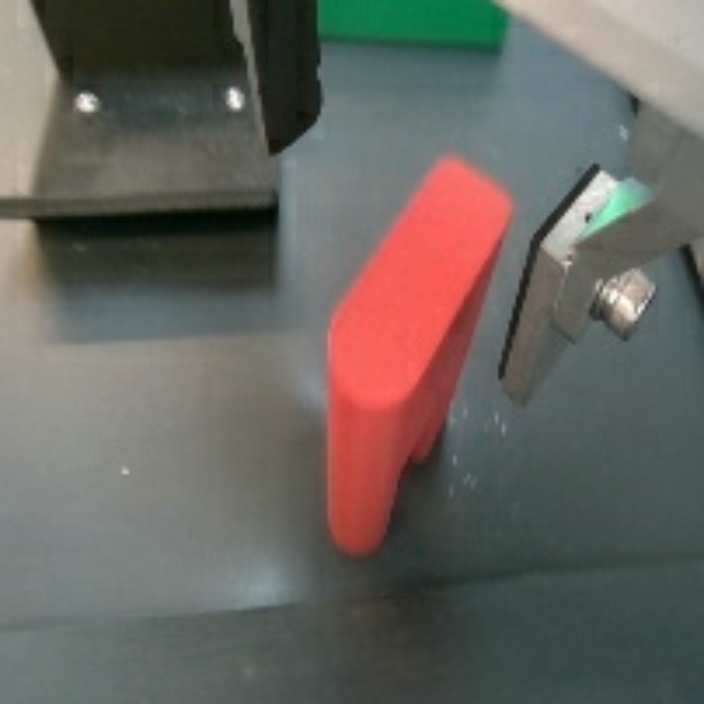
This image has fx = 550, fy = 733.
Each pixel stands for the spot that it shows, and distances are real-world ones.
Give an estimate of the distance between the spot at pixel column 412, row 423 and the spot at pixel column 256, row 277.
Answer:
Roughly 133 mm in a straight line.
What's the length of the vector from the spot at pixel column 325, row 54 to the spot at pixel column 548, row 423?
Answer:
205 mm or so.
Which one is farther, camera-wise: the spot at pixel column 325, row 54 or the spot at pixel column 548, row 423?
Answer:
Looks like the spot at pixel column 325, row 54.
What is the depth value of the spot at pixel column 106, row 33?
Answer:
280 mm, roughly.
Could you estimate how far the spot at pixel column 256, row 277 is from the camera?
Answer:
258 mm.
